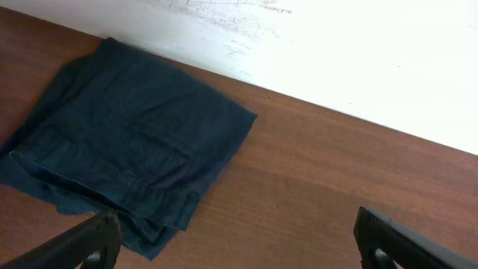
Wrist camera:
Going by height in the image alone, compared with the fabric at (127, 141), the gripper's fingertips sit lower.
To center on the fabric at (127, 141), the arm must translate left.
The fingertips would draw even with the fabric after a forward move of 23.0 cm.
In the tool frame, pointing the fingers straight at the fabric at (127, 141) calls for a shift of 15.9 cm to the left and 8.6 cm down.
